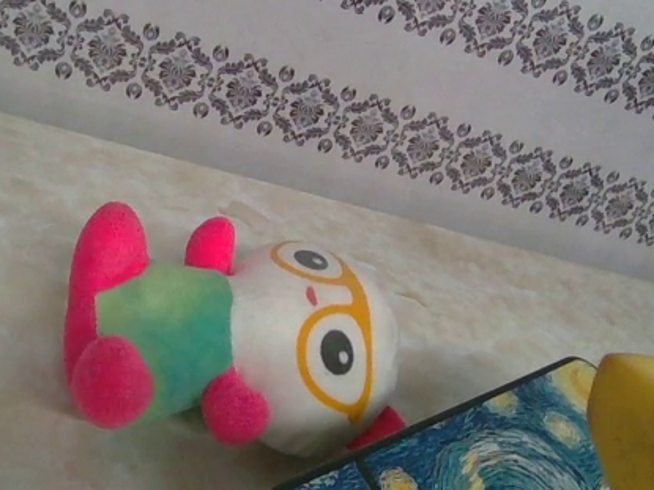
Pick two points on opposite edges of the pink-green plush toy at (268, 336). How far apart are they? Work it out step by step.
Actual size ≈ 17.9 cm
Edges: (67, 308), (396, 355)
Size in pixels = √((396 - 67)² + (355 - 308)²) = 332 px
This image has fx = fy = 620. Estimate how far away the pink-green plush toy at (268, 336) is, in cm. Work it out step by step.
Distance = focal length × actual size / size in pixels = 620 × 17.9 / 332 = 33.4 cm
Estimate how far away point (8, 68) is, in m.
0.512
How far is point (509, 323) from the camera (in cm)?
52.3
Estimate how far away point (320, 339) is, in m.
0.321
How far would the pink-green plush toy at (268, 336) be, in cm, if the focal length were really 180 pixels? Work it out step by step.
Distance = focal length × actual size / size in pixels = 180 × 17.9 / 332 = 9.7 cm
